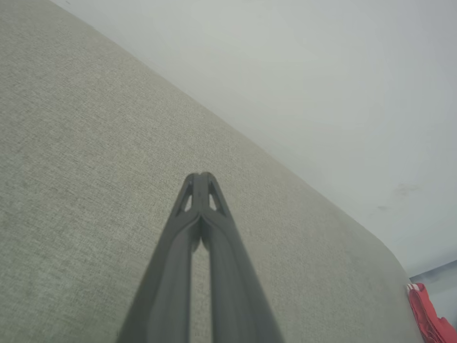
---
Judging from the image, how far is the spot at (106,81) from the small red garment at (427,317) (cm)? 67.3 centimetres
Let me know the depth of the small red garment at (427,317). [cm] 45.2 centimetres
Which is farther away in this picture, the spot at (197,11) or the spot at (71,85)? the spot at (197,11)
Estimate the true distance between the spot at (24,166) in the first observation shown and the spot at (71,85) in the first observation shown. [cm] 12.0 centimetres
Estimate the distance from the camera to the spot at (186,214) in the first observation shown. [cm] 8.1 centimetres
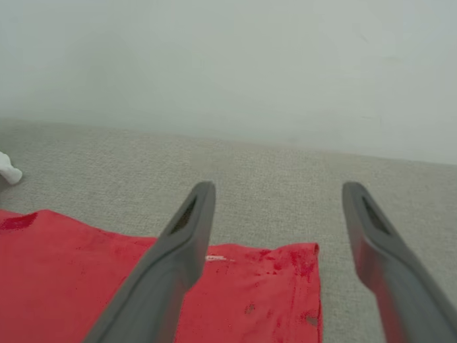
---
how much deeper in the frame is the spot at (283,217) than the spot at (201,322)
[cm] 7.5 centimetres
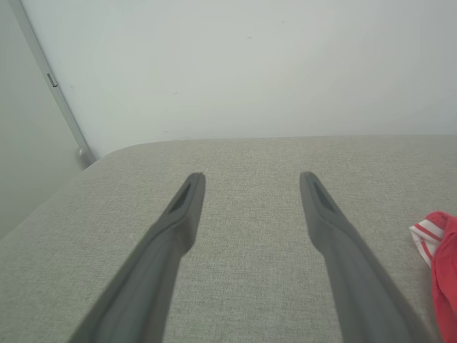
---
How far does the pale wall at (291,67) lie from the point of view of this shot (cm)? 55.5 centimetres
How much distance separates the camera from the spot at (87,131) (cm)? 82.5 centimetres
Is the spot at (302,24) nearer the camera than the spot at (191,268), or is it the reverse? the spot at (191,268)
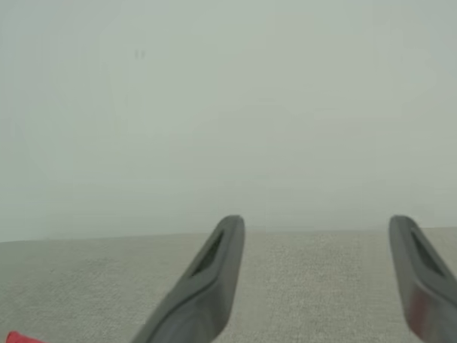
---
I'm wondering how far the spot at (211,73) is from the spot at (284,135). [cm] 16.3 centimetres
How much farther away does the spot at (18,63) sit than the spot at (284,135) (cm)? 15.0 centimetres
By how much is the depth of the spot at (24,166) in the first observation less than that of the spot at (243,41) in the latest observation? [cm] 47.2 centimetres
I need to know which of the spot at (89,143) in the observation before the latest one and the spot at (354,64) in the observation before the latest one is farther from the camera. the spot at (89,143) in the observation before the latest one
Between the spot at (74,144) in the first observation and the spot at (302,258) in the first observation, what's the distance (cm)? 29.8 centimetres
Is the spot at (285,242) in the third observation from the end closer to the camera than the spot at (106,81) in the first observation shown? yes
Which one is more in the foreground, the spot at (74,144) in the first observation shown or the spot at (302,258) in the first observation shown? the spot at (74,144) in the first observation shown
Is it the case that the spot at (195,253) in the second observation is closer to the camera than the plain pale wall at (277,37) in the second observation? yes
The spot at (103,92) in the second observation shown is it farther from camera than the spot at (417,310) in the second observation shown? yes
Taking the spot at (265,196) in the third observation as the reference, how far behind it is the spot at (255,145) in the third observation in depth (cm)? 14.1 centimetres
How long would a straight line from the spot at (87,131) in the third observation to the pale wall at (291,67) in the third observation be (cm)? 66.8 centimetres
